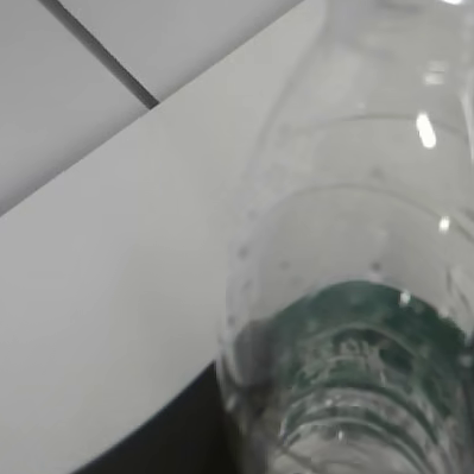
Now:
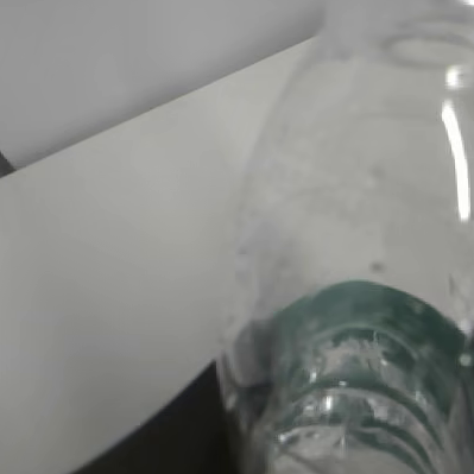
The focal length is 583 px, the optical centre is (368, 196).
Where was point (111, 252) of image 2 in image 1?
[224, 159]
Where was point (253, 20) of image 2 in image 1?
out of view
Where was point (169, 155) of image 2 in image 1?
[256, 83]
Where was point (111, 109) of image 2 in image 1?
[211, 58]
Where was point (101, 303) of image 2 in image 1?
[222, 194]
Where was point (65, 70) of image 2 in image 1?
[172, 32]
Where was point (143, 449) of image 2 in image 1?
on the gripper
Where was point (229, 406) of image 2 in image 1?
on the gripper
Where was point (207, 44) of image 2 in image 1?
out of view
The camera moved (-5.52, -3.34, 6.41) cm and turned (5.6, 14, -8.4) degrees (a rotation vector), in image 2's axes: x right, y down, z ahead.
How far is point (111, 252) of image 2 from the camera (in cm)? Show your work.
In image 1: (224, 159)
Lens distortion: small
With the camera's turn undone = (224, 159) rotated by (-5.6, -14, 8.4) degrees = (65, 182)
Parallax in y = 182 − 252 = -70 px
Pixels from centre = 182 − 196 = -14 px
Depth = (focal length × move down − pixels from centre × move ahead) ÷ parallax = (583 × (-3.34) − (-14) × 6.41) ÷ (-70) = (-1947.22 − (-89.74)) ÷ (-70) = -1857.48 ÷ (-70) = 26.5 cm
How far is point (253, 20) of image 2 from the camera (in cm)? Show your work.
In image 1: out of view, so can't triangulate
Depth ≈ 33.8 cm
